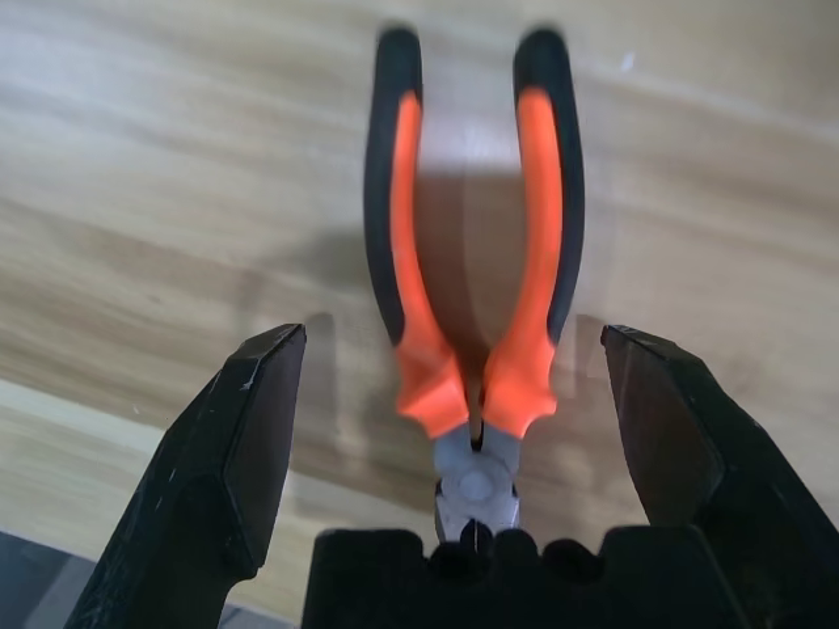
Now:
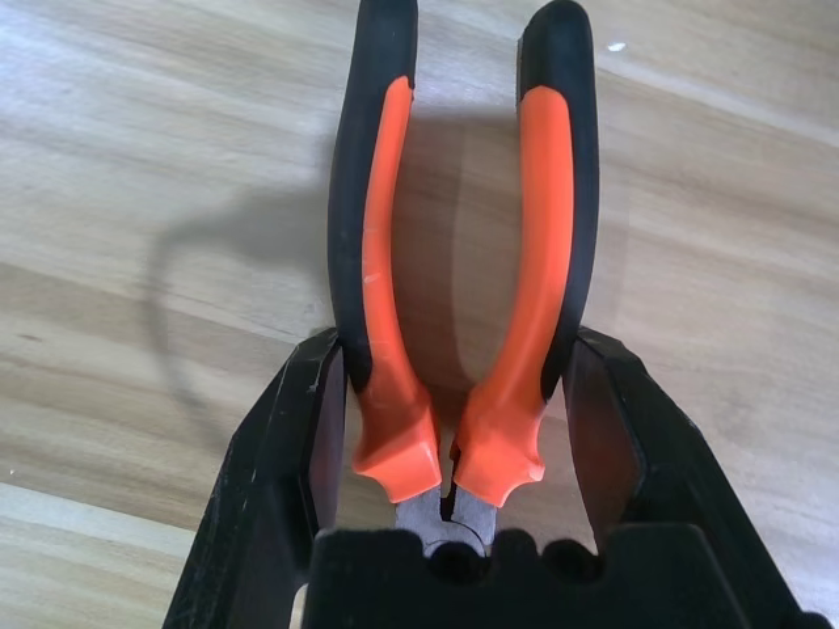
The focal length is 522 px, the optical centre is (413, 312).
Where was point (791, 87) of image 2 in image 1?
[780, 87]
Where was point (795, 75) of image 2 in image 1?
[783, 77]
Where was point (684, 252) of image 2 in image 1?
[691, 228]
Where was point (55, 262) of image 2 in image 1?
[177, 241]
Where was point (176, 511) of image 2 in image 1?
hidden
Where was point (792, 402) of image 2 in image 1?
[794, 362]
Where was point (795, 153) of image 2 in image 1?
[786, 143]
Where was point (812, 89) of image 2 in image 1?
[799, 89]
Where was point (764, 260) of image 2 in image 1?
[763, 234]
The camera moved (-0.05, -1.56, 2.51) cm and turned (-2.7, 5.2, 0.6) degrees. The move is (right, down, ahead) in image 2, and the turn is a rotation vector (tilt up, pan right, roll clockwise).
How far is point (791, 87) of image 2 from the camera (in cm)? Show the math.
Match in image 1: (780, 87)
Lens distortion: small
Without the rotation = (780, 87) rotated by (2.7, -5.2, -0.6) degrees = (718, 68)
Parallax in x = 718 - 791 = -73 px
Pixels from centre = 718 - 413 = 305 px
Depth = (focal length · move right - pixels from centre · move ahead) / parallax = (522 · (-0.05) - 305 · 2.51) / (-73) = (-26.1 - 765.55) / (-73) = -791.65 / (-73) = 10.8 cm
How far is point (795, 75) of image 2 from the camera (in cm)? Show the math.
Match in image 1: (783, 77)
Lens distortion: small
Without the rotation = (783, 77) rotated by (2.7, -5.2, -0.6) degrees = (721, 58)
Parallax in x = 721 - 795 = -74 px
Pixels from centre = 721 - 413 = 308 px
Depth = (focal length · move right - pixels from centre · move ahead) / parallax = (522 · (-0.05) - 308 · 2.51) / (-74) = (-26.1 - 773.08) / (-74) = -799.18 / (-74) = 10.8 cm
